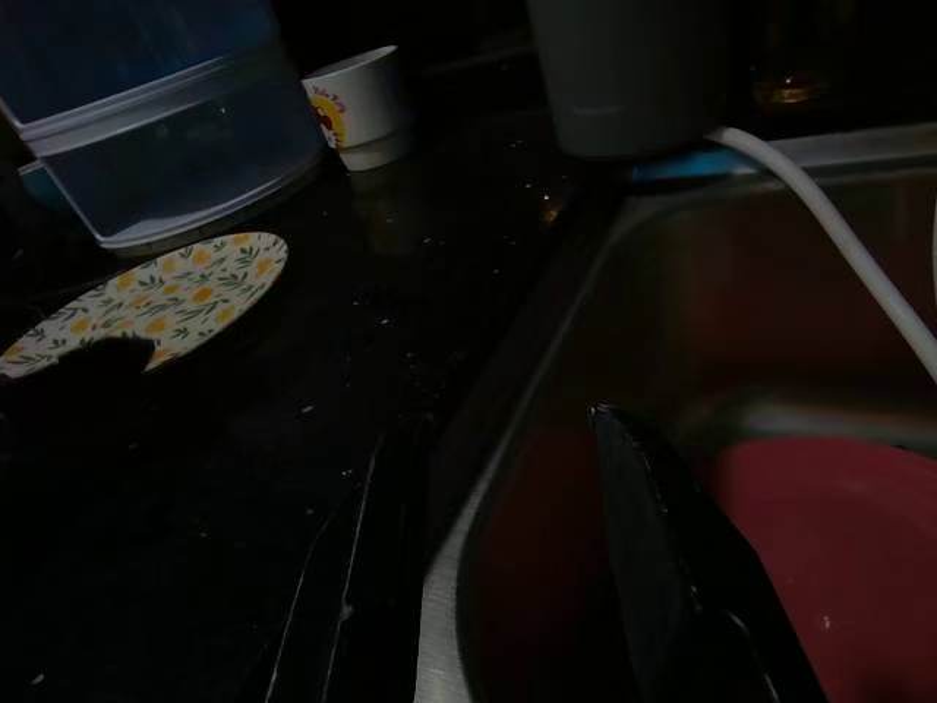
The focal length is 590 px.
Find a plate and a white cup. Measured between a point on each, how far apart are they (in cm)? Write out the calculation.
Plate: pixel (173, 300), depth ≈ 39.7 cm
White cup: pixel (356, 94), depth ≈ 48.0 cm
Offset in the image plane ≈ 20.6 cm
Depth offset = 48.0 − 39.7 = 8.3 cm
Distance = √(offset in the image plane² + depth offset²) = √(20.6² + 8.3²) = 22.2 cm
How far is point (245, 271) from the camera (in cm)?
40.1
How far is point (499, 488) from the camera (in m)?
0.226
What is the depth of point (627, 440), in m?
0.092
